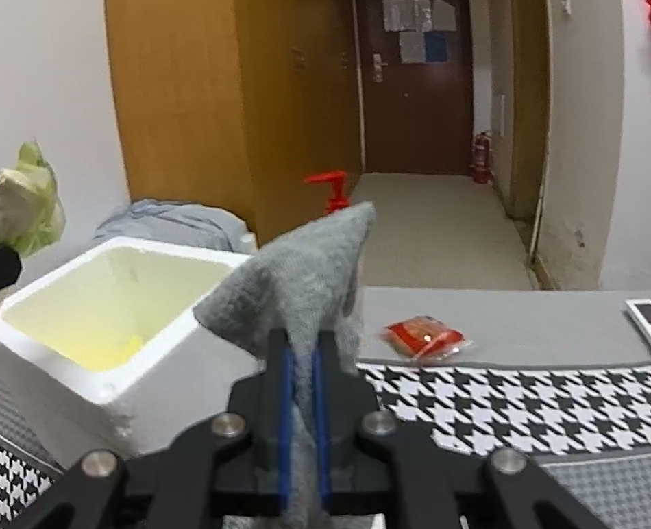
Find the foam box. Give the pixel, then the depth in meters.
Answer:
(81, 385), 0.186 meters

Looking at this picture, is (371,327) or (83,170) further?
(83,170)

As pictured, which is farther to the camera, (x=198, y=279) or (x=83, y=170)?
(x=83, y=170)

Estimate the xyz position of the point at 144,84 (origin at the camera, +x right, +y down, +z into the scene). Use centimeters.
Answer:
(-69.6, -69.0, 140.8)

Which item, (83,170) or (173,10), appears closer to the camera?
(173,10)

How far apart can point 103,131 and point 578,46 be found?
6.290 ft

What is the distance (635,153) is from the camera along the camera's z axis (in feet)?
3.345

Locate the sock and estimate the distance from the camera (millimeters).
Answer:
[306,275], 123 millimeters

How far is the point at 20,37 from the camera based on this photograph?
94.4cm

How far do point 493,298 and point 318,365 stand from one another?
19.23 inches

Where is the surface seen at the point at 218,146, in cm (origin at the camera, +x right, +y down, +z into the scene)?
(-39.2, -43.2, 146.3)

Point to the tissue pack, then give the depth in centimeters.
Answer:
(16, 200), 13.9 centimeters

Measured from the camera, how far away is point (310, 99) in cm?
217.0

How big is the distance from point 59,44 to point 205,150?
2.313 ft

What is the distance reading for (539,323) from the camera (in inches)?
18.58

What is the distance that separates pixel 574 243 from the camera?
148.9 cm

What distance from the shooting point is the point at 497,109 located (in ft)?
9.973

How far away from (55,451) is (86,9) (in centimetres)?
160.6

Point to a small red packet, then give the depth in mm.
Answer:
(426, 336), 436 mm

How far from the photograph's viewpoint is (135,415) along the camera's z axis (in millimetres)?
193

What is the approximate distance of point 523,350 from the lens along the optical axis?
0.433 m

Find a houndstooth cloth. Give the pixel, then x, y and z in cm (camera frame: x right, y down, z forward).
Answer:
[505,406], at (17.4, 13.8, 36.3)
